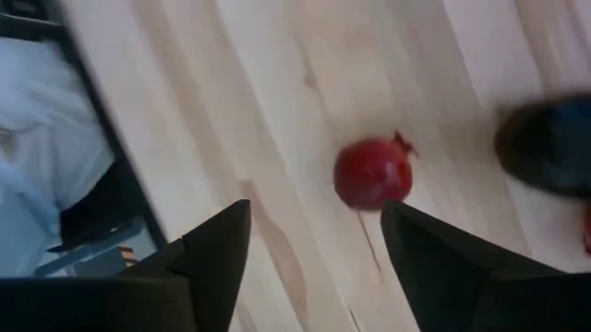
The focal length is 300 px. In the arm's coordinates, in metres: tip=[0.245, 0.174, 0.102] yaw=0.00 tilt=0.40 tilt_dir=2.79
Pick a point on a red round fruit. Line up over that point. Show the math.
Red round fruit: at (371, 173)
Going straight down, the gripper lands at: (359, 168)
Gap right in the picture ~ 0.008 m
Gap up in the picture ~ -0.002 m
Picture right, in the arm's axes = (cos(yaw), sin(yaw)) = (cos(0.00), sin(0.00)) = (1.000, 0.000)
Picture up, in the arm's axes = (-sin(yaw), cos(yaw)) = (0.000, 1.000)
Move = gap right * picture right + gap up * picture up = 0.008 * (1.000, 0.000) + (-0.002) * (0.000, 1.000) = (0.008, -0.002) m
Goal = tip + move = (0.245, 0.174) + (0.008, -0.002) = (0.253, 0.172) m
Distance to move = sqrt(0.008**2 + (-0.002)**2) = 0.008 m
Lined up already (within 0.02 m)? 0.008 < 0.02, so yes
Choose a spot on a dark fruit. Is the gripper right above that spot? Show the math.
Dark fruit: at (546, 147)
Going straight down, the gripper lands at: (359, 168)
Gap right in the picture ~ 0.088 m
Gap up in the picture ~ 0.019 m
Picture right, in the arm's axes = (cos(yaw), sin(yaw)) = (cos(0.00), sin(0.00)) = (1.000, 0.000)
Picture up, in the arm's axes = (-sin(yaw), cos(yaw)) = (0.000, 1.000)
Move = gap right * picture right + gap up * picture up = 0.088 * (1.000, 0.000) + 0.019 * (0.000, 1.000) = (0.088, 0.019) m
Goal = tip + move = (0.245, 0.174) + (0.088, 0.019) = (0.333, 0.193) m
Distance to move = sqrt(0.088**2 + 0.019**2) = 0.090 m
Lined up (within 0.02 m)? 0.090 >= 0.02, so no
